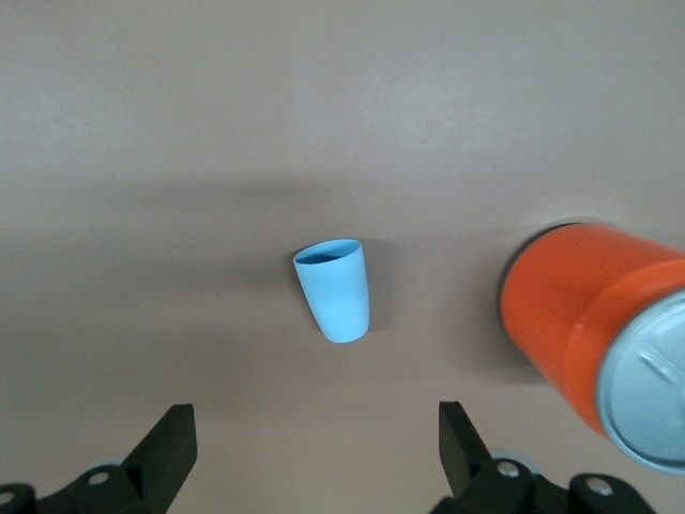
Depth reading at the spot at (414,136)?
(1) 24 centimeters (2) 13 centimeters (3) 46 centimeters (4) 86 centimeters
3

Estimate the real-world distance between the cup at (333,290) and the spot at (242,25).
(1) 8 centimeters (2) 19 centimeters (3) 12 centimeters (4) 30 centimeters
4

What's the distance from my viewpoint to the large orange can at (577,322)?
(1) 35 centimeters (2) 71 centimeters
1

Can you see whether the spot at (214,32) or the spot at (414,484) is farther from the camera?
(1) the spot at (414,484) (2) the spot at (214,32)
1

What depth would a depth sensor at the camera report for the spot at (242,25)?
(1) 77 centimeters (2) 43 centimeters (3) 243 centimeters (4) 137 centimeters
2

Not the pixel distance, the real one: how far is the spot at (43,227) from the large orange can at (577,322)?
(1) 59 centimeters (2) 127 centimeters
1

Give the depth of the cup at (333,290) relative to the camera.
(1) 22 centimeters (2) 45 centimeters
2

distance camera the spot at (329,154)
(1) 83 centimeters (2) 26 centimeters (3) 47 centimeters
3

